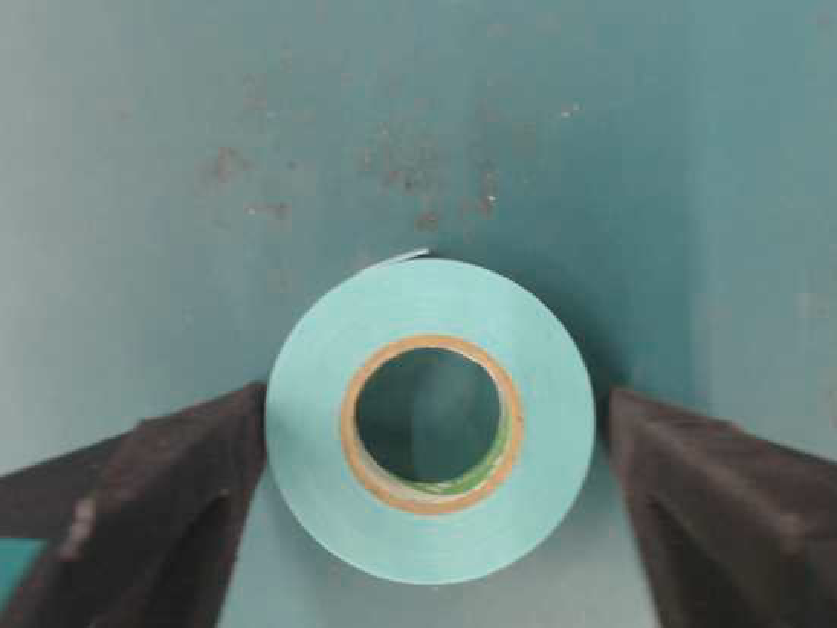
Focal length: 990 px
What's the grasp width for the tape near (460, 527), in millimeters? About 55 millimeters.
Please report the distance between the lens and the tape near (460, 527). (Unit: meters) About 0.168 meters.
